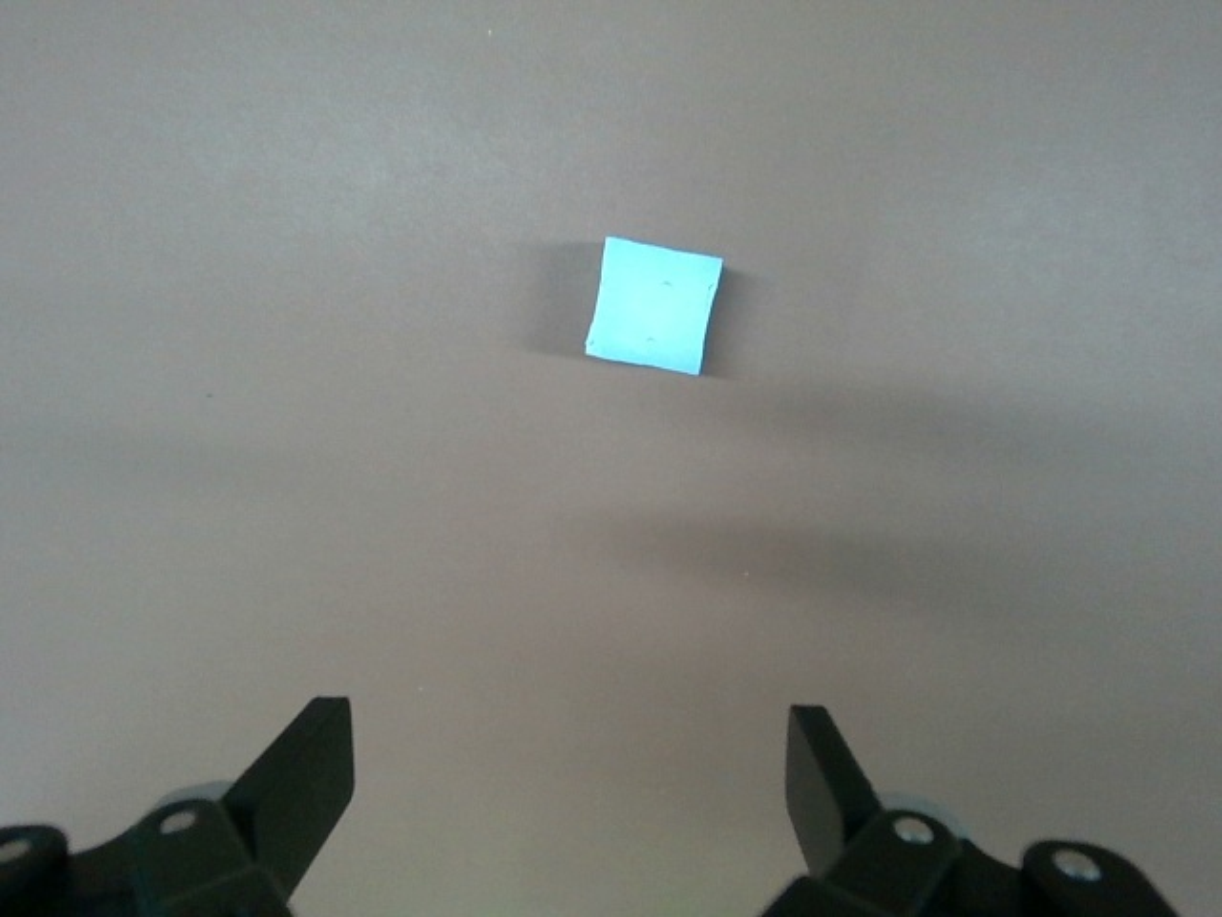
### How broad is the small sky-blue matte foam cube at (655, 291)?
5.7cm

